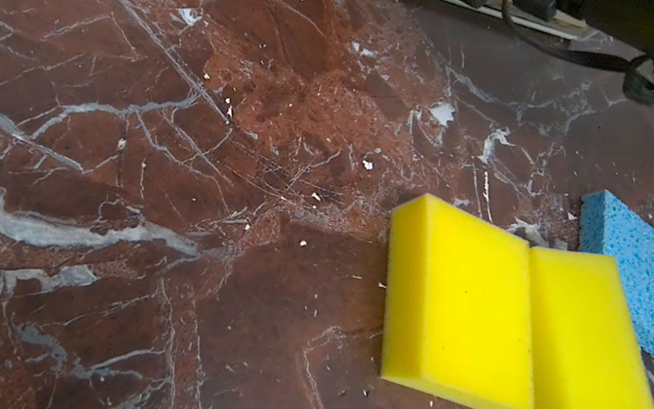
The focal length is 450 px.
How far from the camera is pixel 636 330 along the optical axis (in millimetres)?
352

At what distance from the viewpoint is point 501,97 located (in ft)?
1.185

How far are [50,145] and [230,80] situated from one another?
9.7 cm

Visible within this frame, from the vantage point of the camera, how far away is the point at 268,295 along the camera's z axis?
21.0 cm

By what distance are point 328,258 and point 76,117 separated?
0.137 metres

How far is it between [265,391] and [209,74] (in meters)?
0.144

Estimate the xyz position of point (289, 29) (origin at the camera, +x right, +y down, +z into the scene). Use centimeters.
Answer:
(-2.3, -9.5, 26.3)

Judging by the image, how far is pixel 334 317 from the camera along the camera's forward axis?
0.229 m

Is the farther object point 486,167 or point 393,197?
point 486,167

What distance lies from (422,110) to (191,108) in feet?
0.511

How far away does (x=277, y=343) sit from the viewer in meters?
0.207

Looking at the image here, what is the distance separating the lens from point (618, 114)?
0.448 meters

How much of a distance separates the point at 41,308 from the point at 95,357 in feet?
0.089

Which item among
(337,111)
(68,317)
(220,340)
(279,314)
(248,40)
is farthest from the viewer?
(337,111)

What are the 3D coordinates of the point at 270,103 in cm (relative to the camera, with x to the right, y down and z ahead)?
(-3.1, -5.0, 24.1)

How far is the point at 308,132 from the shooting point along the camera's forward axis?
251 millimetres

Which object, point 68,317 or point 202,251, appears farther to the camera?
point 202,251

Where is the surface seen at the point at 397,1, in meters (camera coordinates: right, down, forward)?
(0.043, -0.128, 0.326)

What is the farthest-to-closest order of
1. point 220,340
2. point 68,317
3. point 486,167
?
point 486,167 > point 220,340 > point 68,317

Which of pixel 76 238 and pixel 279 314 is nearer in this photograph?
pixel 76 238

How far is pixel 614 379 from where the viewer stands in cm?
28.6

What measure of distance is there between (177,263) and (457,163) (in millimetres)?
195

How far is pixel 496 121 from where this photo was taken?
1.148 feet
